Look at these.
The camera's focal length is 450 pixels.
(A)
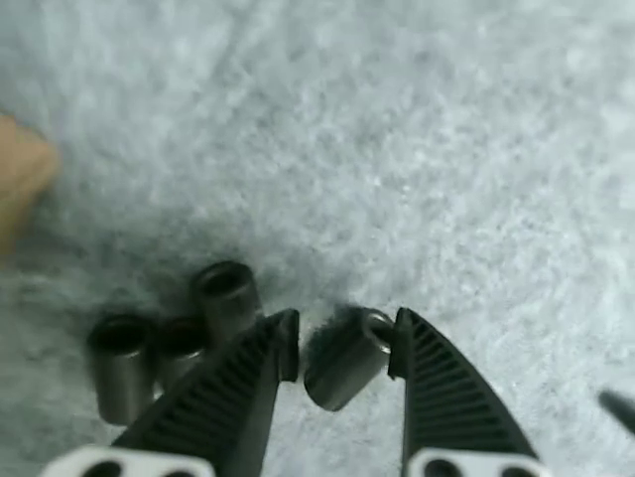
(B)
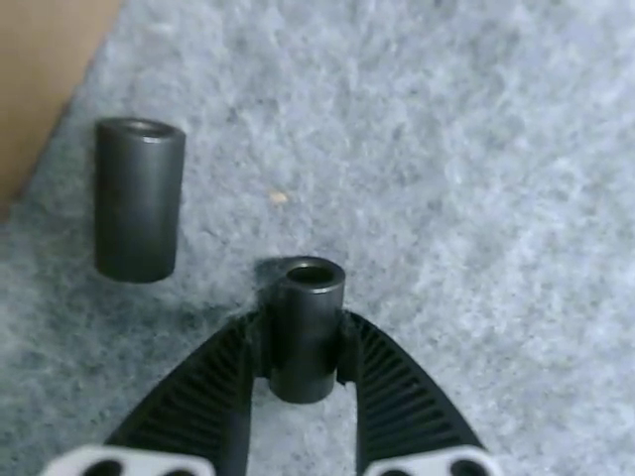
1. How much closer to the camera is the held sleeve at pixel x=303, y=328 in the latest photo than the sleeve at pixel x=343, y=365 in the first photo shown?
3.5 cm.
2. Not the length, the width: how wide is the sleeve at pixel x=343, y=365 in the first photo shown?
Approximately 2.4 cm.
